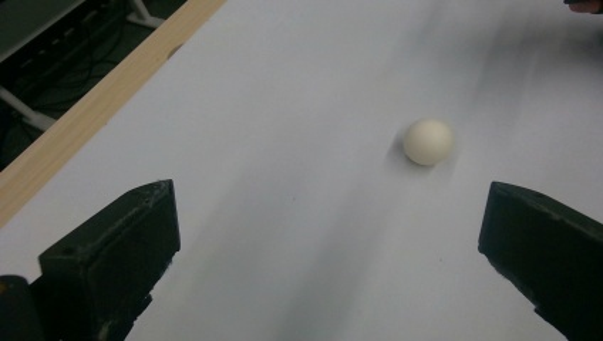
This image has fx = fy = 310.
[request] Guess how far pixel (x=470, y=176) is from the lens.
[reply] Depth: 26.9cm.
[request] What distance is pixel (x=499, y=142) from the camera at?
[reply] Roughly 28.3cm.
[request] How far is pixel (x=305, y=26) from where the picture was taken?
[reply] 40.6cm or so.
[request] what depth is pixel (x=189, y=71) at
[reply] Somewhere near 39.0cm.
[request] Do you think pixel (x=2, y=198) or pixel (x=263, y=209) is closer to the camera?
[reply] The closer one is pixel (x=263, y=209).
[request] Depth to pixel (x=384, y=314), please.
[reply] 22.3cm, roughly.
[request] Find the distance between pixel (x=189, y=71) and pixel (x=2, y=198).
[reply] My estimate is 25.3cm.
